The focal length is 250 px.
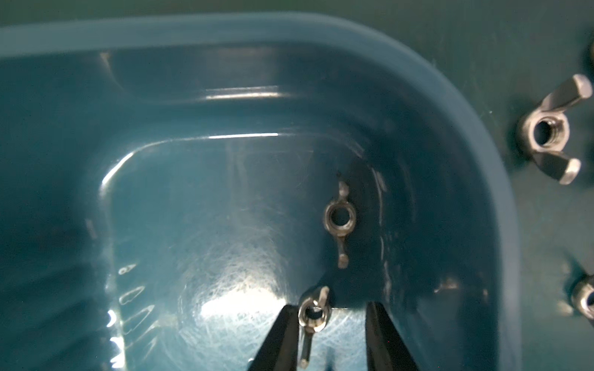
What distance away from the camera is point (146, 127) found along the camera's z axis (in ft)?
0.362

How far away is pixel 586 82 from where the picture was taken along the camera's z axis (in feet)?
0.304

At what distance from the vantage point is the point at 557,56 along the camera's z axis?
0.348 feet

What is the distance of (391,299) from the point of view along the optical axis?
0.392ft

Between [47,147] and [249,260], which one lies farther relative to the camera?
[249,260]

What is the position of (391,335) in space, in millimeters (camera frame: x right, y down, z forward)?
(27, 39, 70)

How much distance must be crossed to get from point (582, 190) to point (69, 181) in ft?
0.743

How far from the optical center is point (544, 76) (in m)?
0.107

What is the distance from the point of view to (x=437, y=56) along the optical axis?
4.37 inches

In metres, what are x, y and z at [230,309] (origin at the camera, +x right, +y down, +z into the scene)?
(-0.032, 0.056, 0.125)

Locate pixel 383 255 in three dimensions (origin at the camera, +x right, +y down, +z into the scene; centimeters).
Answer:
(4.2, 3.2, 11.8)

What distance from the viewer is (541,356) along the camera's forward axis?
0.121 m

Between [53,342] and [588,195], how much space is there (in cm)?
24.3

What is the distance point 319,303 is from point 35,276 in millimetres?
111

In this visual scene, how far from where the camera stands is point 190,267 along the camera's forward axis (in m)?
0.122

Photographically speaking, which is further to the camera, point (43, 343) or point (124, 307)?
point (124, 307)

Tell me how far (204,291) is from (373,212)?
3.44 inches

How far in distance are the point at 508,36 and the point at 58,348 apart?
0.755 ft

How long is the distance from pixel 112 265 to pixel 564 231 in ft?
0.704

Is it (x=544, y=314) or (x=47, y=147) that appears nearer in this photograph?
(x=47, y=147)

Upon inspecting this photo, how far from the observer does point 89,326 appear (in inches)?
4.62
